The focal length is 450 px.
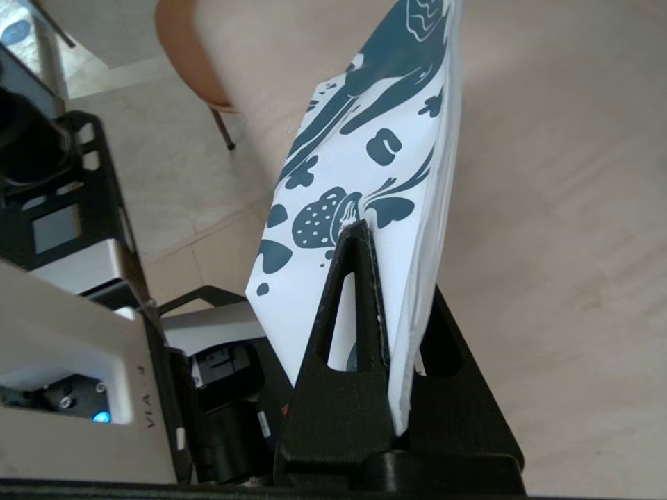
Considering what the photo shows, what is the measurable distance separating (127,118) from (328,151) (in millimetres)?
1582

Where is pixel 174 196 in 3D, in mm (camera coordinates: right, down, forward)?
(-473, -160, 1330)

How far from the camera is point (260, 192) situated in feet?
4.168

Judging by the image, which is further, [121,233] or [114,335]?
[121,233]

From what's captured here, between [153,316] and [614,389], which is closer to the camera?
[614,389]

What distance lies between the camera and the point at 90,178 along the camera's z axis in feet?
1.805

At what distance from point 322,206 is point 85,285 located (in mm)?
430

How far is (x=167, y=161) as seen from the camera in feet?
4.562

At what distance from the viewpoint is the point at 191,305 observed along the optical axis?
0.905m

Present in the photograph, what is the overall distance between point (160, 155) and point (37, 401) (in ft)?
3.564

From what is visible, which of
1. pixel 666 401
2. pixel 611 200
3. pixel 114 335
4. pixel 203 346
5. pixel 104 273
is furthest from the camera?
pixel 203 346

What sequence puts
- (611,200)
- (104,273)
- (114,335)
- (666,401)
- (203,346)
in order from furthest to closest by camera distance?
(203,346) > (104,273) > (114,335) > (611,200) > (666,401)

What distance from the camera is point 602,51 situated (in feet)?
0.918

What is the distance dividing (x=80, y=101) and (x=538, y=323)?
1.815m

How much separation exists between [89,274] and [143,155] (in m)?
1.059

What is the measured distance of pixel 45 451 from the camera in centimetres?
26.9

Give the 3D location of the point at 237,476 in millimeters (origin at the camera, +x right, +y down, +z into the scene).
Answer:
(-164, 386, 761)

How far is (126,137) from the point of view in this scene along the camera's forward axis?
147.7 centimetres

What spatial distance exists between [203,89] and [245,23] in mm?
488

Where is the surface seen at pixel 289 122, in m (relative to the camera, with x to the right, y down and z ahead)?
(-0.031, -0.088, 0.310)

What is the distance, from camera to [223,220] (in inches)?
49.32

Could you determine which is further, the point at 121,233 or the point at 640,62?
the point at 121,233

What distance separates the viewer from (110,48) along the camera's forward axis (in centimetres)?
169.1
